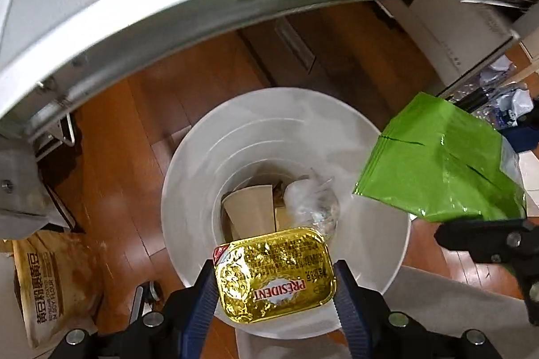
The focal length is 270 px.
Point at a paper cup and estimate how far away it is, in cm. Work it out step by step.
Location: (249, 209)
Edge pixels: (228, 216), (274, 207)
Apparent span = √((274 - 228)² + (216 - 207)²) = 47 px
Actual span ≈ 7.7 cm
Distance = focal length · actual span / apparent span = 270 · 7.7 / 47 = 44.2 cm
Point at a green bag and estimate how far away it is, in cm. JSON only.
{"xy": [436, 167], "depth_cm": 11.4}
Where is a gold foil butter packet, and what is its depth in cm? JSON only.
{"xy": [275, 275], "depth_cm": 10.8}
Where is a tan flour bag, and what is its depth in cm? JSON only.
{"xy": [49, 292], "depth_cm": 43.3}
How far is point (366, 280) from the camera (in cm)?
31.0
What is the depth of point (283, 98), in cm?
30.8
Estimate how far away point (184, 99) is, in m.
0.790
